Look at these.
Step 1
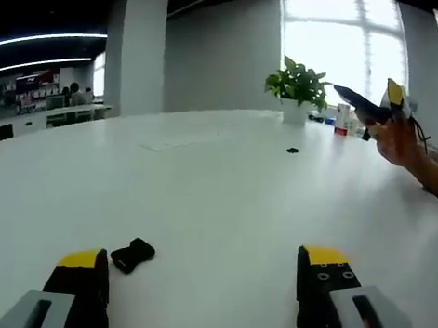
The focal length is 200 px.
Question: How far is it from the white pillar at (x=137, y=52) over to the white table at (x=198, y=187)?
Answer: 2.76 metres

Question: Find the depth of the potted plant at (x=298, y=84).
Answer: 0.89 metres

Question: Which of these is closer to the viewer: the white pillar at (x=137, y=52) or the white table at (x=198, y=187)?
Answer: the white table

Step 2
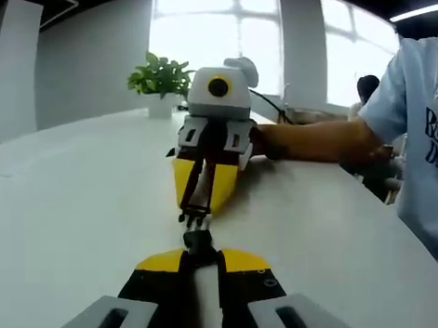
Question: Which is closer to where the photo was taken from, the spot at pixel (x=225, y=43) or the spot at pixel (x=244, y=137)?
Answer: the spot at pixel (x=244, y=137)

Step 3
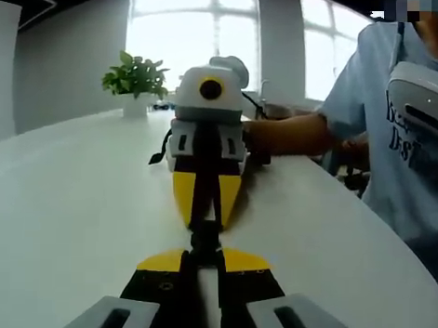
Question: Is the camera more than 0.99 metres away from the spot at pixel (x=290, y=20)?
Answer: yes

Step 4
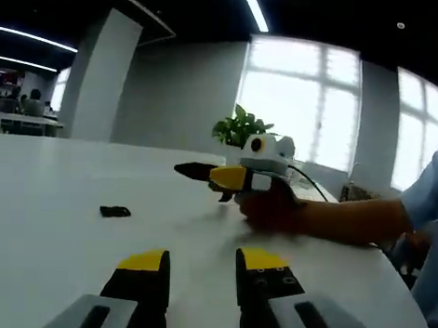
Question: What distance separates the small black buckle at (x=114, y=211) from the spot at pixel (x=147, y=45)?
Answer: 3.66 metres

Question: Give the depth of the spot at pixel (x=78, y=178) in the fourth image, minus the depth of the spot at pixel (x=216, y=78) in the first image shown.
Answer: -2.45 metres

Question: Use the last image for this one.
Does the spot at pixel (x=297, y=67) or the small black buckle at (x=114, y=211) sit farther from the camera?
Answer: the spot at pixel (x=297, y=67)

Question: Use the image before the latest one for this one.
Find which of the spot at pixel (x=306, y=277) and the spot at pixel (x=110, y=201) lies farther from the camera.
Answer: the spot at pixel (x=110, y=201)

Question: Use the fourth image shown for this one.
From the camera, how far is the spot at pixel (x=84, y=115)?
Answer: 2.21 metres

